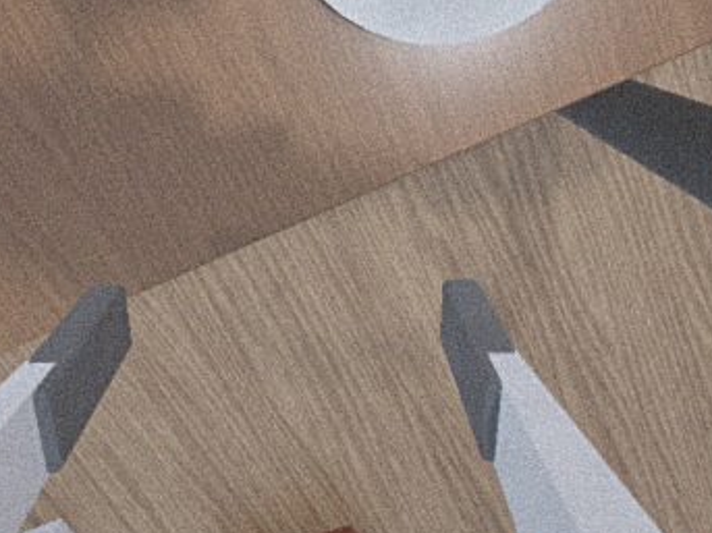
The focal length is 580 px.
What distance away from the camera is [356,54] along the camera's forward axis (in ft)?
1.140

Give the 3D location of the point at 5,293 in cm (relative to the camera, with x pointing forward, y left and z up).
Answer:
(41.9, 25.3, -1.9)

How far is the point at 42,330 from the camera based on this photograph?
434 millimetres

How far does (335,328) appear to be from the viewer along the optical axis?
1360 mm

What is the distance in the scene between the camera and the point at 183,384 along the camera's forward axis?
1.424m

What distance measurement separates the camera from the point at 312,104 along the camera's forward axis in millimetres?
361

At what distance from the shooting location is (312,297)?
4.338 ft

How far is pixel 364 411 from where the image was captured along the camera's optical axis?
4.811ft

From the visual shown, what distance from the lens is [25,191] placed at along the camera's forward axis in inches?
15.13

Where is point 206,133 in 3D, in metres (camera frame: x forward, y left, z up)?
(0.368, 0.097, 0.086)

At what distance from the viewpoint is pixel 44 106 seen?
1.177 ft

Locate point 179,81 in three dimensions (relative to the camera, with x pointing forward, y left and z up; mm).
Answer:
(353, 111, 116)
